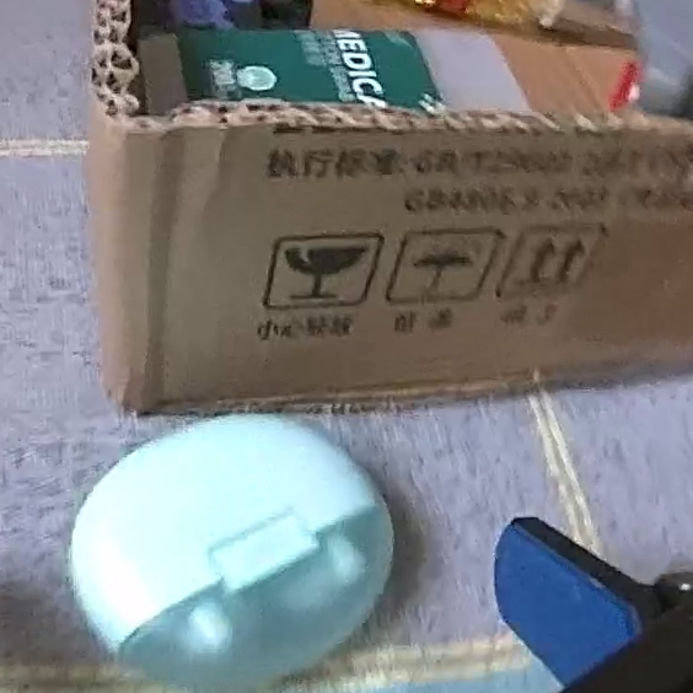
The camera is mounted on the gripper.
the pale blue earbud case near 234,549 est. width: 5.8 cm
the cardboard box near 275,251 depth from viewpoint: 16.2 cm
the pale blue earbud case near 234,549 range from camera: 15.5 cm
